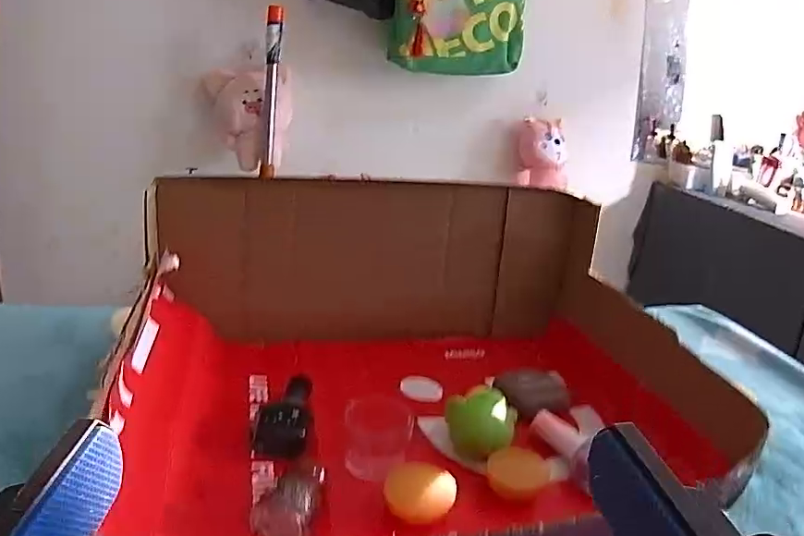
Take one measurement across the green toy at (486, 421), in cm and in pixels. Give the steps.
Real size ≈ 4.3 cm
Endpoints: (449, 437), (514, 410)
Size in pixels = √((514 − 449)² + (437 − 410)²) = 70 px
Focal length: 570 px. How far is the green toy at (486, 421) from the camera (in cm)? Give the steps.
Depth = focal length × real size ÷ size in pixels = 570 × 4.3 ÷ 70 = 35.0 cm
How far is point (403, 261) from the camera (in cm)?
46.0
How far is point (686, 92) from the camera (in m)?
1.484
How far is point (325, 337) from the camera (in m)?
0.471
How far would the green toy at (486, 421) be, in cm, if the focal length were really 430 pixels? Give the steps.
Depth = focal length × real size ÷ size in pixels = 430 × 4.3 ÷ 70 = 26.4 cm
